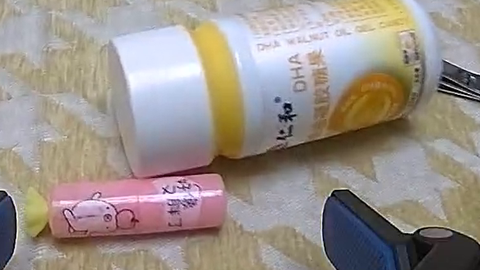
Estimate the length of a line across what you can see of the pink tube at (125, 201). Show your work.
Physical size ≈ 1.7 cm
Edges: (124, 179), (127, 236)
Size in the image = sqrt((127 - 124)^2 + (236 - 179)^2) = 57 px
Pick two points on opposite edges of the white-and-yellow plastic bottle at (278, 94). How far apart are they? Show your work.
Physical size ≈ 4.2 cm
Edges: (261, 12), (289, 147)
Size in the image = sqrt((289 - 261)^2 + (147 - 12)^2) = 138 px
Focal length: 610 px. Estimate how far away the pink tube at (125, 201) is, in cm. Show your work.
Depth = focal length * physical size / size in the image = 610 * 1.7 / 57 = 18.2 cm
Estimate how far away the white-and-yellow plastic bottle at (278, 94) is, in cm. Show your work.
Depth = focal length * physical size / size in the image = 610 * 4.2 / 138 = 18.6 cm
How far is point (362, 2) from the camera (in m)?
0.20
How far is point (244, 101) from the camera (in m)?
0.17
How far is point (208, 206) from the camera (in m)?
0.18
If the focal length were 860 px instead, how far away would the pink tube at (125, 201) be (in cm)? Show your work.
Depth = focal length * physical size / size in the image = 860 * 1.7 / 57 = 25.6 cm
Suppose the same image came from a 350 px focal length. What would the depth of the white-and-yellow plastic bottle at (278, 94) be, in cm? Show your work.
Depth = focal length * physical size / size in the image = 350 * 4.2 / 138 = 10.7 cm
